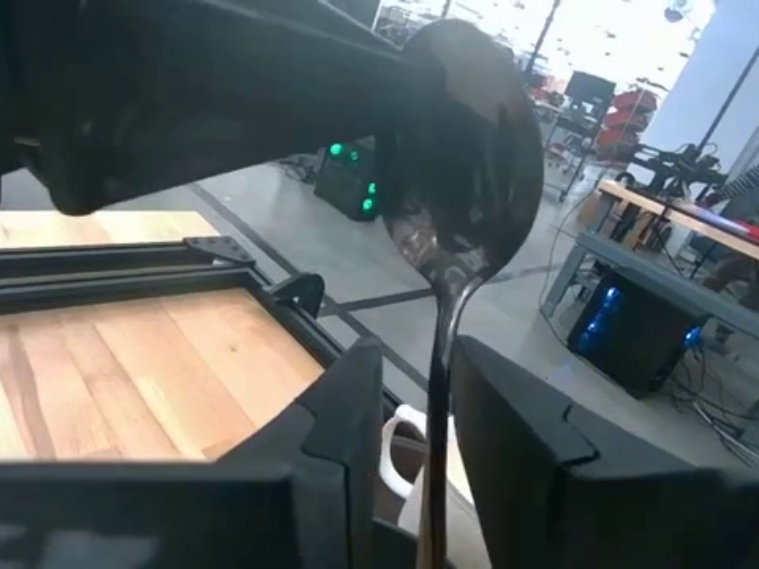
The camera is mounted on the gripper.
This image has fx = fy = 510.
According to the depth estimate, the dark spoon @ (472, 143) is 112 millimeters from the camera.
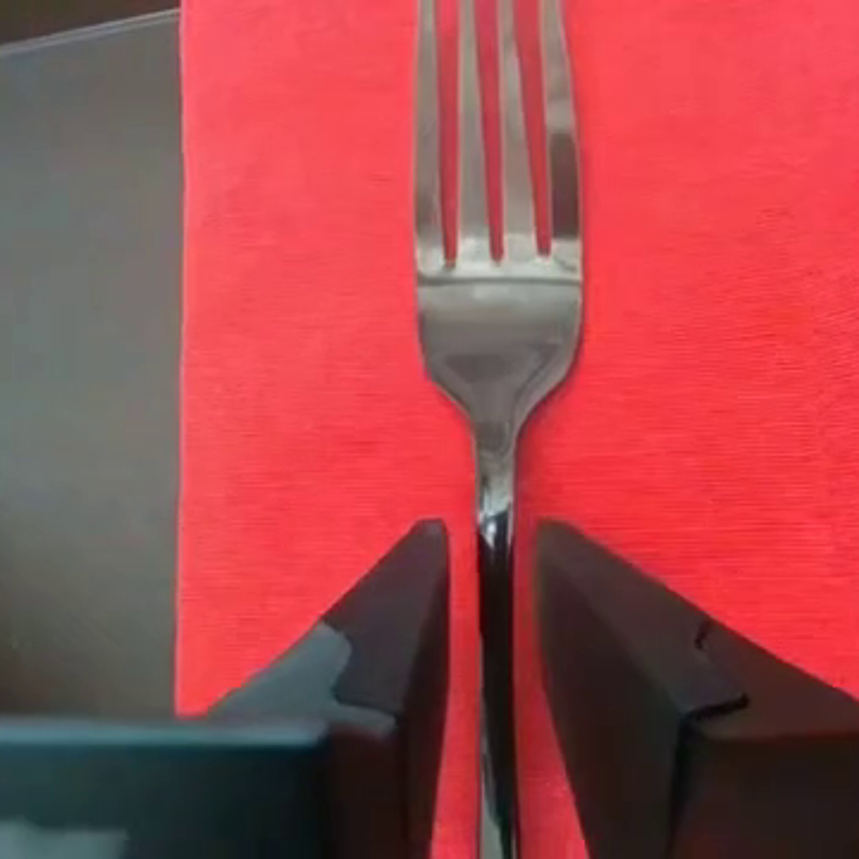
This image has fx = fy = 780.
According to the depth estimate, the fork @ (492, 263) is 114 millimeters from the camera.
